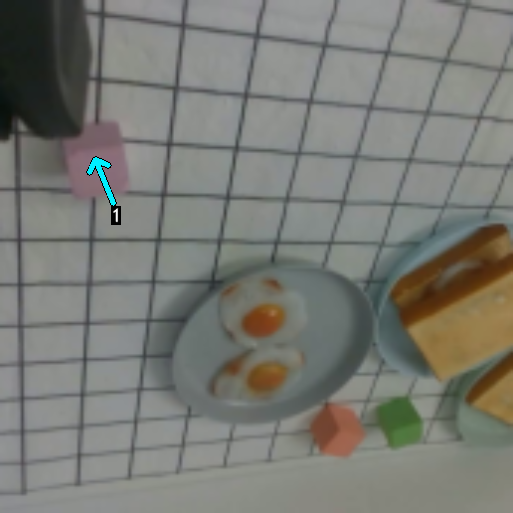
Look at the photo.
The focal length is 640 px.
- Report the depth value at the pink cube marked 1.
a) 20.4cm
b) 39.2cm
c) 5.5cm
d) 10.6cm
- b) 39.2cm
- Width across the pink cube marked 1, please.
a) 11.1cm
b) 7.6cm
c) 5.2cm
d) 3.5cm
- d) 3.5cm
